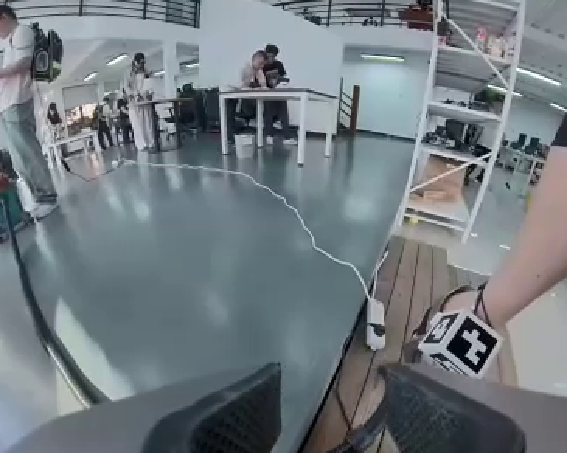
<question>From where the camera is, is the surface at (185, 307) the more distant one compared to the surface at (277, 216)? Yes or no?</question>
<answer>No</answer>
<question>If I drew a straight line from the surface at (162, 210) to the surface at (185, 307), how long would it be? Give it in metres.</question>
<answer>0.94 m</answer>
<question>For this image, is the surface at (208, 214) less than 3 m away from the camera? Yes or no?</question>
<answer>Yes</answer>
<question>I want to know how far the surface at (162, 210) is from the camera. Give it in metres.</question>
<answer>1.49 m</answer>
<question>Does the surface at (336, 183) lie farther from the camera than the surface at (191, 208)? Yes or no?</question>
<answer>Yes</answer>
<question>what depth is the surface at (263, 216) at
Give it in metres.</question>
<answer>1.34 m</answer>
